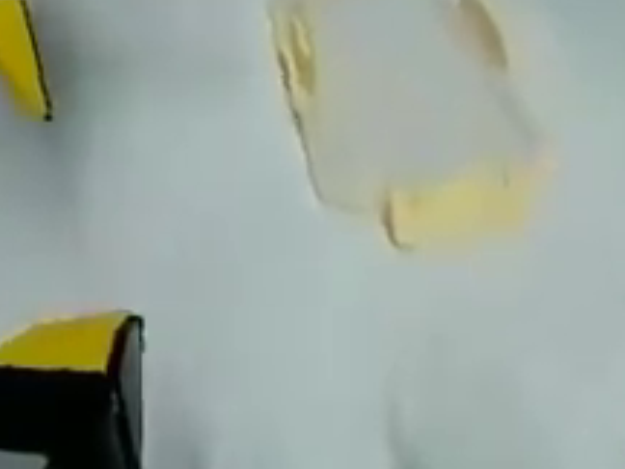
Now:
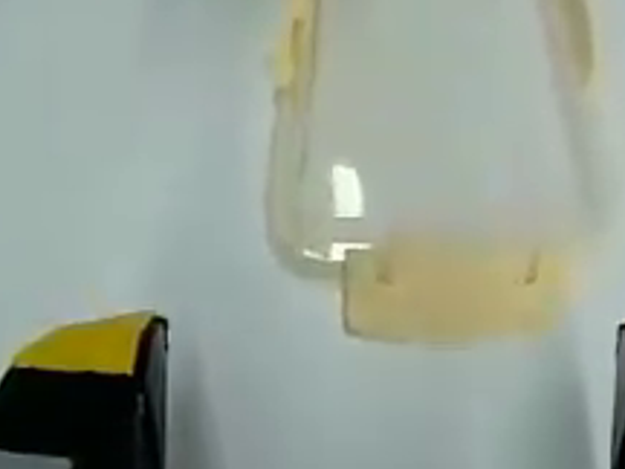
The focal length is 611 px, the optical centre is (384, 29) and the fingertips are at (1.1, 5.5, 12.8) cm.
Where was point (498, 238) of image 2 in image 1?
[475, 178]
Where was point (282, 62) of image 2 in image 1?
[295, 91]
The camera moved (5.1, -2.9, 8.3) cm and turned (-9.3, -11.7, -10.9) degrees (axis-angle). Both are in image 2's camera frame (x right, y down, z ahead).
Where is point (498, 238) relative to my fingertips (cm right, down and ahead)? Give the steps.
Match in image 1: (475, 178)
Lens distortion: large, but it mostly cancels out here
Without the rotation = (475, 178) rotated by (9.3, 11.7, 10.9) degrees = (582, 108)
Parallax in y = 108 - 238 = -130 px
Pixels from centre = 108 - 29 = 79 px
Depth = (focal length × move down - pixels from centre × move ahead) / parallax = (611 × (-2.9) - 79 × 8.3) / (-130) = (-1771.9 - 655.7) / (-130) = -2427.6 / (-130) = 18.7 cm
Right of the camera ≈ 3.7 cm
Down from the camera ≈ 6.8 cm
Offset = (right, down, depth) - fingertips = (3.7, 6.8, 18.7) - (1.1, 5.5, 12.8) = (2.6, 1.3, 5.9) cm
Between the fingers? no
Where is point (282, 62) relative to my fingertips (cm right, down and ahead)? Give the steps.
Match in image 1: (295, 91)
Lens distortion: small
Without the rotation = (295, 91) rotated by (9.3, 11.7, 10.9) degrees = (419, -14)
Parallax in x = 419 - 282 = 137 px
Pixels from centre = 419 - 384 = 35 px
Depth = (focal length × move right - pixels from centre × move ahead) / parallax = (611 × 5.1 - 35 × 8.3) / 137 = (3116.1 - 290.5) / 137 = 2825.6 / 137 = 20.6 cm
Right of the camera = (x - centre x) × depth / focal length = (282 - 384) × 20.6 / 611 = -3.4 cm
Down from the camera = (y - centre y) × depth / focal length = (62 - 29) × 20.6 / 611 = 1.1 cm
Offset = (right, down, depth) - fingertips = (-3.4, 1.1, 20.6) - (1.1, 5.5, 12.8) = (-4.5, -4.4, 7.8) cm
Between the fingers? no
